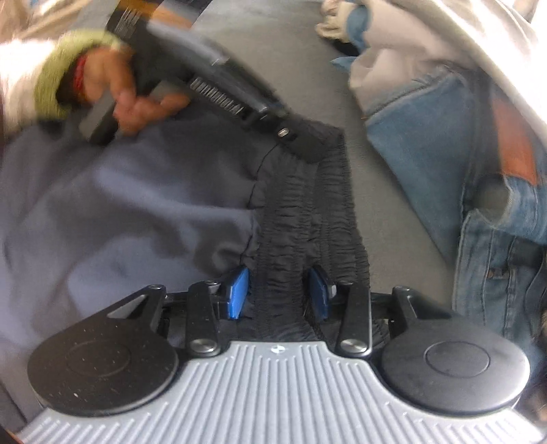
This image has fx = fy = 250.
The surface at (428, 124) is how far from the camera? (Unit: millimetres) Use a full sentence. In this image, the depth of the surface at (428, 124) is roughly 179mm.
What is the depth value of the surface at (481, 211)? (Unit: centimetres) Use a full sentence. From the lens, the surface at (481, 211) is about 15.3cm away.
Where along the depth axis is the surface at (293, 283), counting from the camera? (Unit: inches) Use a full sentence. The surface at (293, 283) lies at roughly 5.4in from the camera.
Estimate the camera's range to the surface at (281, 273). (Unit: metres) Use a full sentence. The range from the camera to the surface at (281, 273) is 0.139m.
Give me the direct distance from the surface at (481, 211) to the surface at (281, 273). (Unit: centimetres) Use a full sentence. From the surface at (481, 211) to the surface at (281, 273) it is 16.3cm.
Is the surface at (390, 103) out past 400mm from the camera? No
